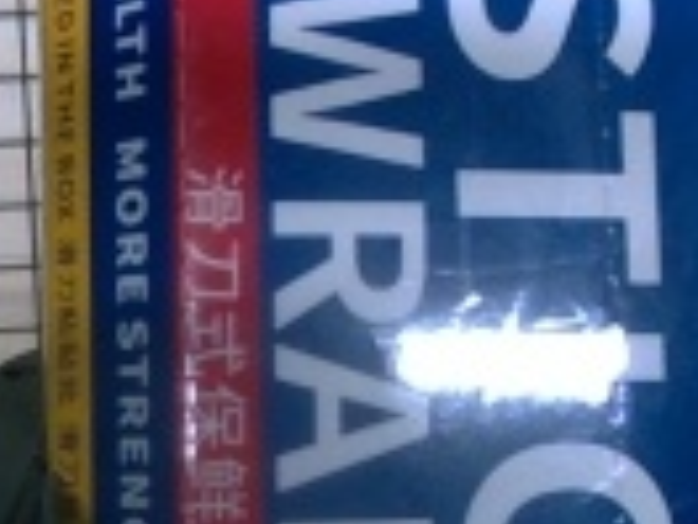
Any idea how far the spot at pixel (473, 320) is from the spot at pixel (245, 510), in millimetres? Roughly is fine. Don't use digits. Sixteen millimetres
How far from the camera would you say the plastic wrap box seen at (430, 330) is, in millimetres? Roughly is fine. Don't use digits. Sixty-three millimetres
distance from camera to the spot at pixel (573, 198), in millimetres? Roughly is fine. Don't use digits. Sixty-six millimetres
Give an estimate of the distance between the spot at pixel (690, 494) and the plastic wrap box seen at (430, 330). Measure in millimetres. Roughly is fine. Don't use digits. Eighteen millimetres
